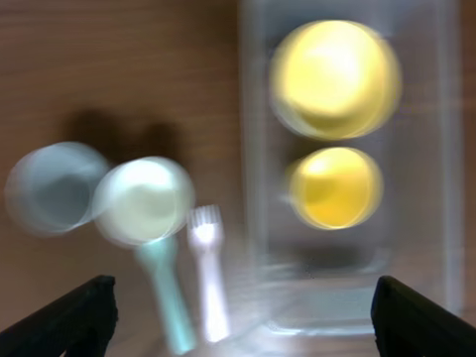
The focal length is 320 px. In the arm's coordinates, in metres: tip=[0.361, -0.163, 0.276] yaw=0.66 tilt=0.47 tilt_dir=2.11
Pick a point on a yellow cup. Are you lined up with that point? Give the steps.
Yellow cup: at (334, 177)
Going straight down, the gripper lands at: (223, 210)
Offset right in the image ≈ 0.113 m
Offset up in the image ≈ 0.039 m
Image right, in the arm's axes = (cos(yaw), sin(yaw)) = (cos(0.66), sin(0.66)) = (0.790, 0.613)
Image up, in the arm's axes = (-sin(yaw), cos(yaw)) = (-0.613, 0.790)
Move = offset right · image right + offset up · image up = 0.113 · (0.790, 0.613) + 0.039 · (-0.613, 0.790) = (0.065, 0.100) m
New position = tip + move = (0.361, -0.163) + (0.065, 0.100) = (0.426, -0.063) m
Distance to move = √(0.065² + 0.100²) = 0.119 m
Lined up (within 0.02 m)? 0.119 ≥ 0.02, so no
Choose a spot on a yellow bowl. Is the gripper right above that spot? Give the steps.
Yellow bowl: at (334, 73)
Going straight down, the gripper lands at: (223, 210)
Offset right in the image ≈ 0.116 m
Offset up in the image ≈ 0.150 m
Image right, in the arm's axes = (cos(yaw), sin(yaw)) = (cos(0.66), sin(0.66)) = (0.790, 0.613)
Image up, in the arm's axes = (-sin(yaw), cos(yaw)) = (-0.613, 0.790)
Move = offset right · image right + offset up · image up = 0.116 · (0.790, 0.613) + 0.150 · (-0.613, 0.790) = (0.000, 0.190) m
New position = tip + move = (0.361, -0.163) + (0.000, 0.190) = (0.361, 0.027) m
Distance to move = √(0.000² + 0.190²) = 0.190 m
Lined up (within 0.02 m)? 0.190 ≥ 0.02, so no
